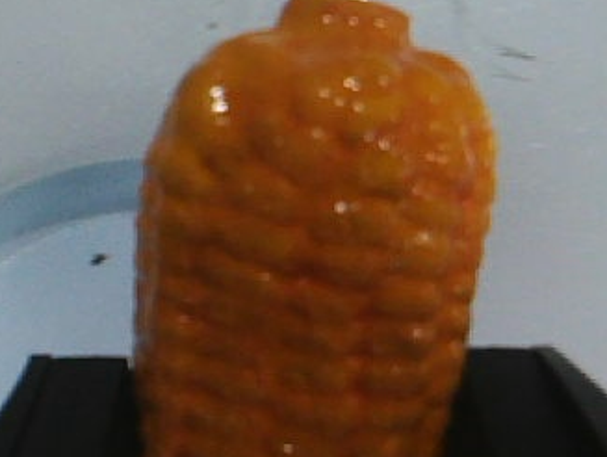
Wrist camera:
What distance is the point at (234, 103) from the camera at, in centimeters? Looks like 9.5 cm.
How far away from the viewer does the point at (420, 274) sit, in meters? Looks like 0.097 m.
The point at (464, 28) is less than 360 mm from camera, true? Yep.
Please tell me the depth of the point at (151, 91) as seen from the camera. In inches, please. The depth is 10.5 in.
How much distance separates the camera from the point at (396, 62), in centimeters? 9.9 cm from the camera.
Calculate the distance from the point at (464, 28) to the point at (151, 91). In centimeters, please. Approximately 9.5 cm.
